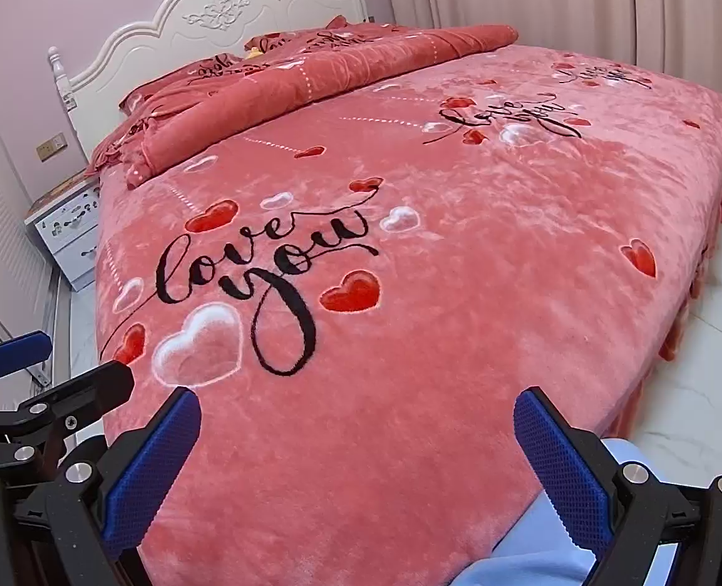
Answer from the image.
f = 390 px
The scene depth at the surface at x=478, y=190 is 442 millimetres.
The surface at x=394, y=58 lies at roughly 1089 millimetres from the camera.
From the lens, the surface at x=163, y=66 is about 1579 millimetres away.
Measured point to point, the surface at x=154, y=467 and the surface at x=163, y=66 are 2170 millimetres apart.
